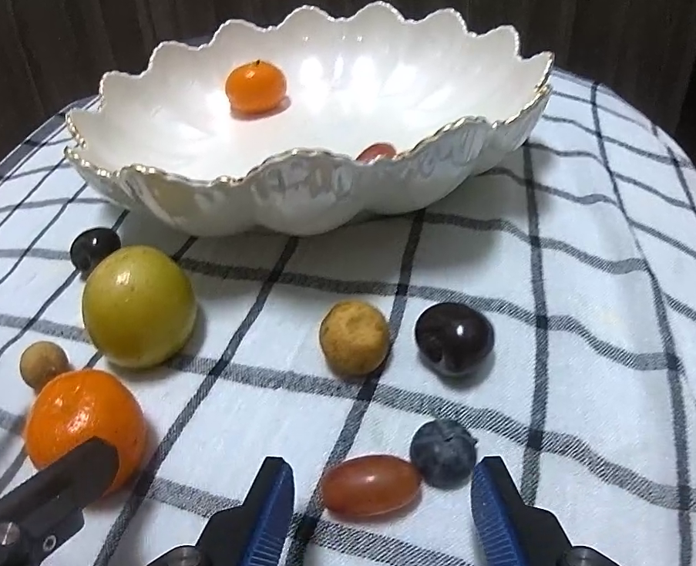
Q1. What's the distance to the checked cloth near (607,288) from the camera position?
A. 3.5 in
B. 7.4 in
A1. B. 7.4 in

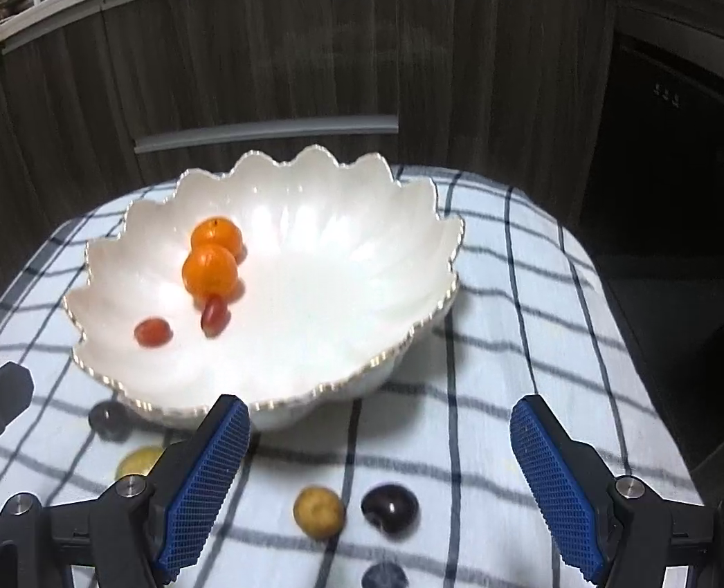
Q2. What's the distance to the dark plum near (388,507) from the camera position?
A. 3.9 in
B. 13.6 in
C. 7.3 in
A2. C. 7.3 in

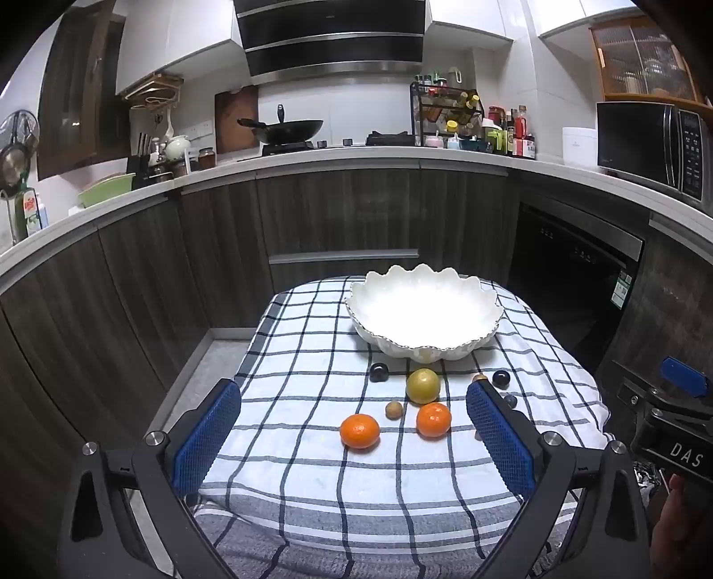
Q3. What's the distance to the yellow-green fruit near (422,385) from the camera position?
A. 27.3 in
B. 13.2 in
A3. B. 13.2 in

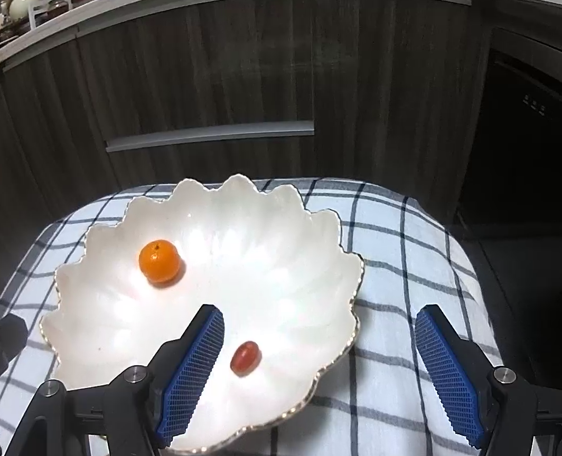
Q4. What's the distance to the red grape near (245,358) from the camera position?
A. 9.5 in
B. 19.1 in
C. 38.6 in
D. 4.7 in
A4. A. 9.5 in

